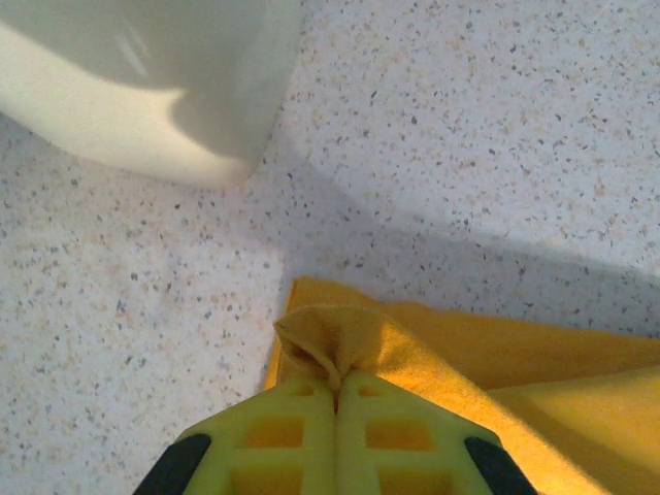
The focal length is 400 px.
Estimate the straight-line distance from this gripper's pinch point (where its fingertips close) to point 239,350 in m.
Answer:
0.107

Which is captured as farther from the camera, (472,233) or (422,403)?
(472,233)

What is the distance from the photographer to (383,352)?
98 millimetres

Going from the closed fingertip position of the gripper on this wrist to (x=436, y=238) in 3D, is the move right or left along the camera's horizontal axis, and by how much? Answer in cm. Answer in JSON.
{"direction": "right", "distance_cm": 5.3}

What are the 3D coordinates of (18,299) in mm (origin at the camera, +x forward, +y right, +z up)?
(191, -150, -25)

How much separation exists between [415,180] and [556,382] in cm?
11.4

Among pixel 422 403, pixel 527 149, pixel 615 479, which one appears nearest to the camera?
pixel 422 403

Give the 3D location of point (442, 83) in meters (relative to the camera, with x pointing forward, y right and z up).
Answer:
(0.221, 0.062, 0.091)

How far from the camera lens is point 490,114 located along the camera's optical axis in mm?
218

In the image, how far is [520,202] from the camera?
0.208m

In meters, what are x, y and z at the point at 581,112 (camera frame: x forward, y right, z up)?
(0.220, 0.139, 0.074)

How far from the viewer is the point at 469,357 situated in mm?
186

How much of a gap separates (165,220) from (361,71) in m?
0.131

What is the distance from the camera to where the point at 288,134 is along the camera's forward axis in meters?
0.212

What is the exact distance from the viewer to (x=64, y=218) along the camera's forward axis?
199 millimetres

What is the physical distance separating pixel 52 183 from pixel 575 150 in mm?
276

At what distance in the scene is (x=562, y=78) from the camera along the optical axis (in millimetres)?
224

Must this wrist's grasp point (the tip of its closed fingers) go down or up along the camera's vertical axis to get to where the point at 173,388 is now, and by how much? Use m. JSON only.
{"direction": "down", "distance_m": 0.031}

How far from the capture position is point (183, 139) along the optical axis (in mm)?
153

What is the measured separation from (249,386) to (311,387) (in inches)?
4.61

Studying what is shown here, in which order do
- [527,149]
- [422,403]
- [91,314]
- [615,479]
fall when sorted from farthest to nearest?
[527,149] → [91,314] → [615,479] → [422,403]

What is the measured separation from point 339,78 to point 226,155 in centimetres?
8.5

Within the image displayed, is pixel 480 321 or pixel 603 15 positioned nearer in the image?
pixel 480 321

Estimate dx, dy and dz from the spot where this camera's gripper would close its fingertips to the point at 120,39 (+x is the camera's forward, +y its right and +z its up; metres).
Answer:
(0.005, -0.053, 0.085)

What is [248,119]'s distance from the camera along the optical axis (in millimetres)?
174

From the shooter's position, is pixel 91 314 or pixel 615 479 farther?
pixel 91 314

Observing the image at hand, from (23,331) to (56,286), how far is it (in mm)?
25
